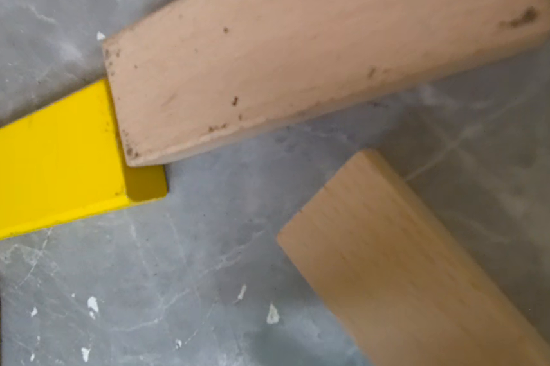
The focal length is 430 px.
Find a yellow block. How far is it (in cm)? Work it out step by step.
Location: (46, 171)
Edge pixels: (30, 115), (57, 223)
Size in pixels = sqrt((57 - 30)**2 + (223 - 115)**2) = 111 px
Physical size ~ 3.0 cm
Depth = focal length * physical size / size in pixels = 430 * 3.0 / 111 = 11.6 cm
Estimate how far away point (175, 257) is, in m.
0.12
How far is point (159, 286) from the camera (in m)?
0.13
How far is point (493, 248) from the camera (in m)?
0.09
